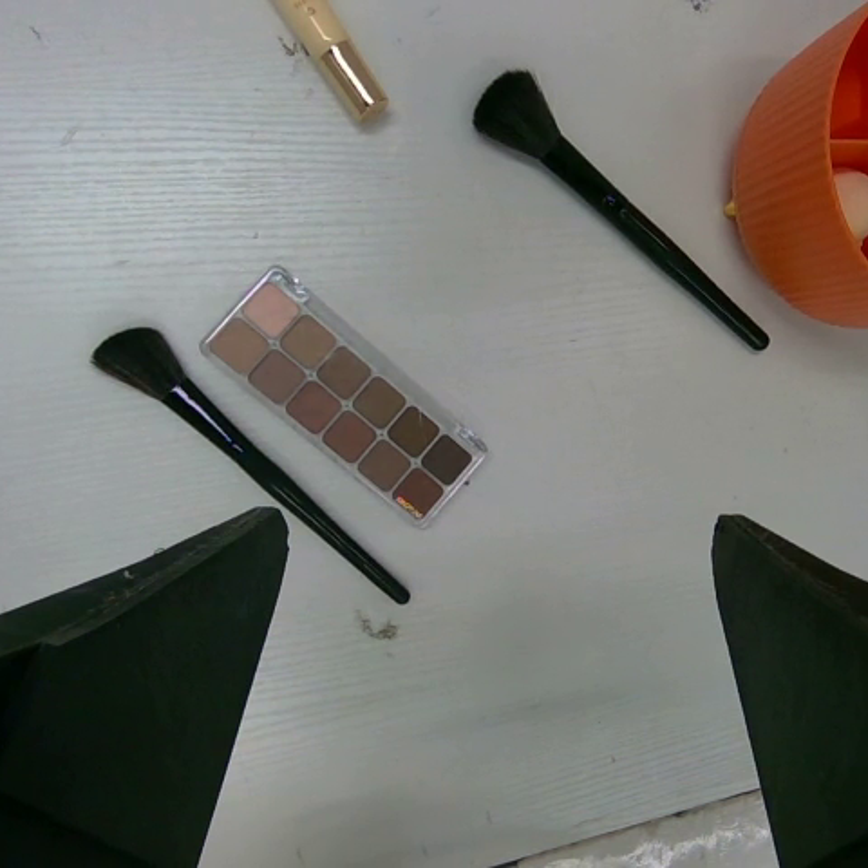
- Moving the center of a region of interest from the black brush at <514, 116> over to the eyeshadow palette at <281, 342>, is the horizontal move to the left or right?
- Left
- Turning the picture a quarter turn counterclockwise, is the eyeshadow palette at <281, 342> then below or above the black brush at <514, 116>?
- Below
